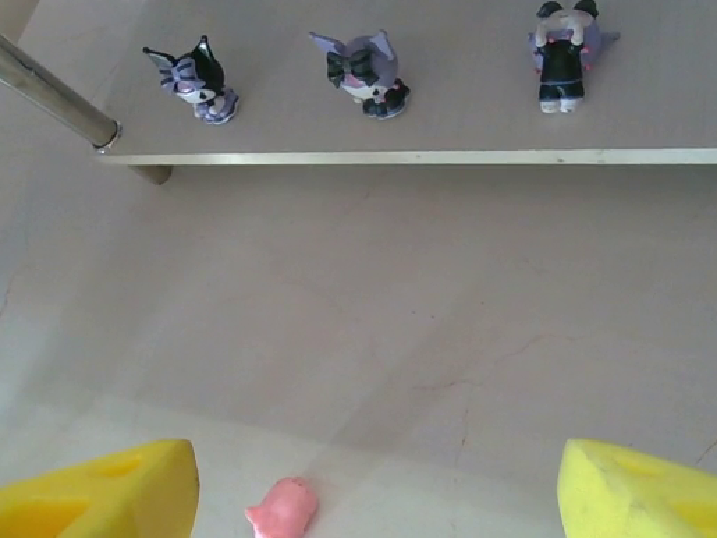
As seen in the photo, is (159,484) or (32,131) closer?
(159,484)

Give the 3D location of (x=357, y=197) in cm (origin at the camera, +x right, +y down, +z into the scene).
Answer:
(-0.1, -5.4, 41.6)

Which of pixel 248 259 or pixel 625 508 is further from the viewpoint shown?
pixel 248 259

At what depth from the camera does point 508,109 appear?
315mm

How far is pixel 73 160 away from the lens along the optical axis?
1.871 ft

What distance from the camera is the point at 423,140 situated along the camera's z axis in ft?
1.086

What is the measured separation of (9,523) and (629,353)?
0.309 m

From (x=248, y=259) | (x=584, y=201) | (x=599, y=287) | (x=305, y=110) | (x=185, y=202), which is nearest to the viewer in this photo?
(x=599, y=287)

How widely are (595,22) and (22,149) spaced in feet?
1.961

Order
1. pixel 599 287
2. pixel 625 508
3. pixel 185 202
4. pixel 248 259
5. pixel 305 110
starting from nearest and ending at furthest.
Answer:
pixel 625 508
pixel 599 287
pixel 305 110
pixel 248 259
pixel 185 202

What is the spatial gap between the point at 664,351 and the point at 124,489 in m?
0.304

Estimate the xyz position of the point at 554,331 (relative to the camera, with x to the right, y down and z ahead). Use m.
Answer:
(0.118, 0.037, 0.326)

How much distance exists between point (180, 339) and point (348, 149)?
206mm

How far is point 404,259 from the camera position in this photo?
15.05 inches

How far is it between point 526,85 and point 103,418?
0.394 metres

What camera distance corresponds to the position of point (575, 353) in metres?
0.317

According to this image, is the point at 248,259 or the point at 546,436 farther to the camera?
the point at 248,259

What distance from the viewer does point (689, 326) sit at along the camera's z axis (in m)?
0.299

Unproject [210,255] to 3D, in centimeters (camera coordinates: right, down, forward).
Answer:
(-12.1, -1.1, 45.2)

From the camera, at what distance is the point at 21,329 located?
1.676 ft

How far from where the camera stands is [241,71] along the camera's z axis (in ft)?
1.369

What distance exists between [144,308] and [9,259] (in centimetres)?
20.0

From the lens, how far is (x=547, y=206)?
1.166 ft
